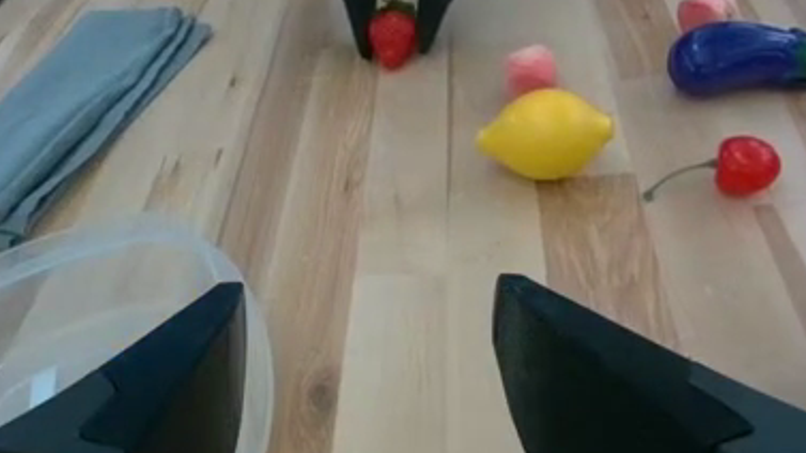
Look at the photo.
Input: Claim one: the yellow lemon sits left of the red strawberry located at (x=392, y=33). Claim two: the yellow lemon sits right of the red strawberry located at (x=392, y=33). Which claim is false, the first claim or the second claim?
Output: the first claim
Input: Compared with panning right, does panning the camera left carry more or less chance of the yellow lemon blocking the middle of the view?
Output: less
